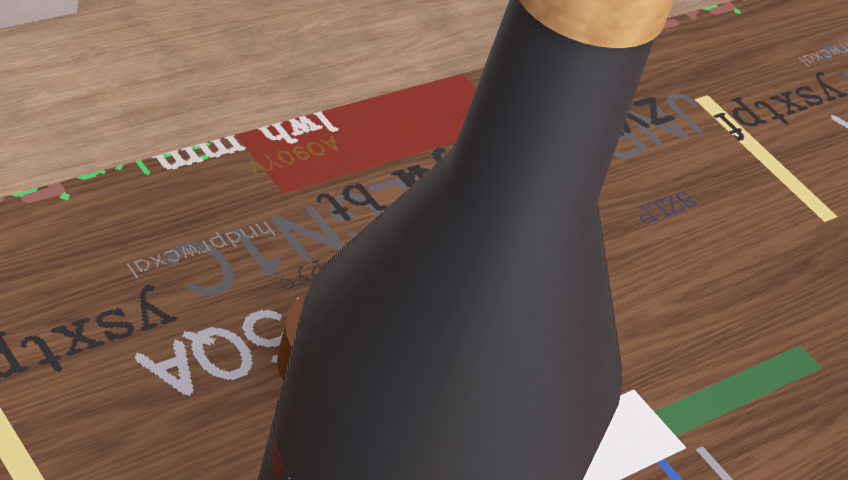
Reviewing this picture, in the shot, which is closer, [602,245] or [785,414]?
[602,245]

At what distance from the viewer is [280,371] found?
599 mm

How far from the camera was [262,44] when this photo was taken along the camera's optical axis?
2.03 m

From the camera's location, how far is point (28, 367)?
57.5cm

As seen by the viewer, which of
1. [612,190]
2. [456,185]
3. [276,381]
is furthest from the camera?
[612,190]

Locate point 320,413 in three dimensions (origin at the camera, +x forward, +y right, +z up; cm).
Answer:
(35.6, -2.3, -3.8)

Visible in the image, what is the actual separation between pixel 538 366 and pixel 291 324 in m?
0.27

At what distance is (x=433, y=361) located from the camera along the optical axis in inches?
13.26

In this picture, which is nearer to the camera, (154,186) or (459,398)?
(459,398)

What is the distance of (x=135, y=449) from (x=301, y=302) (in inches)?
3.33

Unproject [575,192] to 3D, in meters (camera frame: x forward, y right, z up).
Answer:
(0.321, 0.030, 0.009)

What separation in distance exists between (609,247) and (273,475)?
332mm

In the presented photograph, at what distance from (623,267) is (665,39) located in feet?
0.58

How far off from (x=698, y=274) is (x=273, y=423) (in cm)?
34.1

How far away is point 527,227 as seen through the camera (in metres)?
0.33

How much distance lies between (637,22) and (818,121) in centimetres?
52.8

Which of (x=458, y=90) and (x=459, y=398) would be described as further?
(x=458, y=90)

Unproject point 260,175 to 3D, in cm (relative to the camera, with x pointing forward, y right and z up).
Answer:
(67.6, -6.8, 2.7)

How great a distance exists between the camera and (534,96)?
306 millimetres

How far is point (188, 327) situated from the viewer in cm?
60.6

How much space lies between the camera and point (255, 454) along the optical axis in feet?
1.87

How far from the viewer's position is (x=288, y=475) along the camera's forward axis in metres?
0.38

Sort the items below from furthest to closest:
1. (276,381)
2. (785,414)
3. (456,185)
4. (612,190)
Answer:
1. (612,190)
2. (785,414)
3. (276,381)
4. (456,185)
